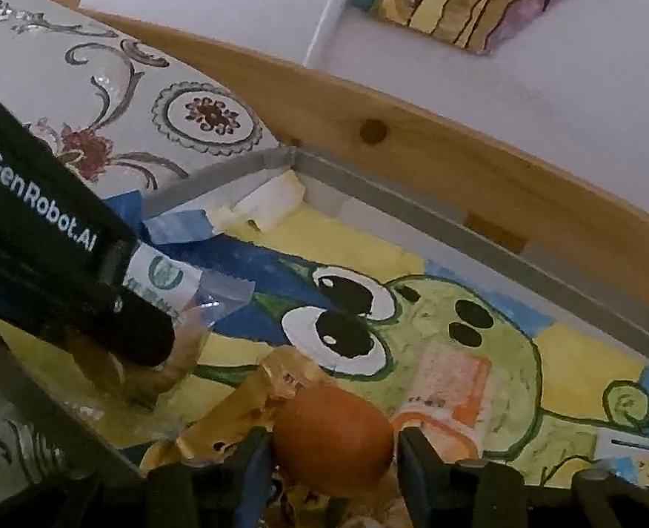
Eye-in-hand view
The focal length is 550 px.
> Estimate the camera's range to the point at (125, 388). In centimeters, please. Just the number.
17.4
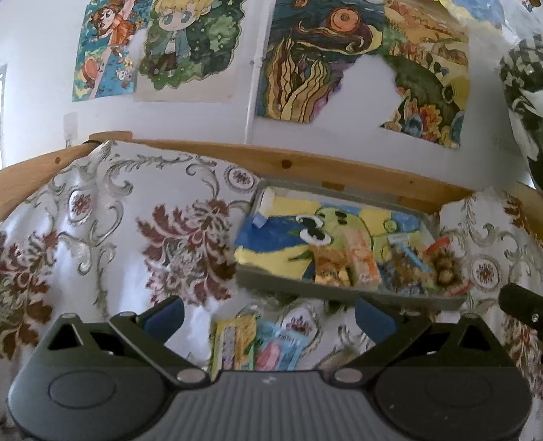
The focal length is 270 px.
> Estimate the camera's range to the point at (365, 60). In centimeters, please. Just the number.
52.3
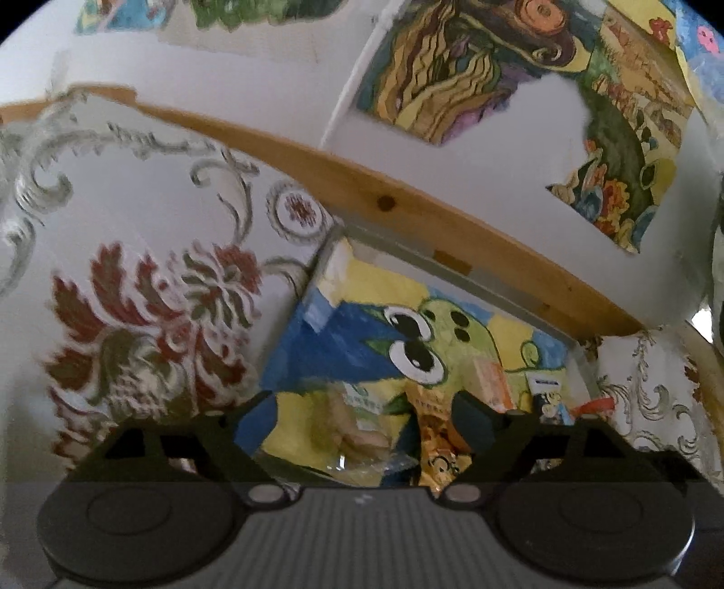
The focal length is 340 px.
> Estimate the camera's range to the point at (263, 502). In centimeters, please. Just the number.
5.5
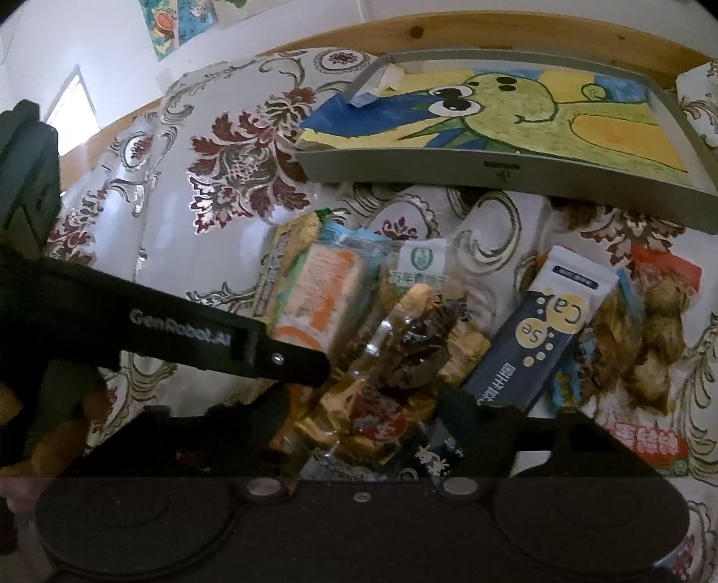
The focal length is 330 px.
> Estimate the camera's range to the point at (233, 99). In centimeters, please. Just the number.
32.3
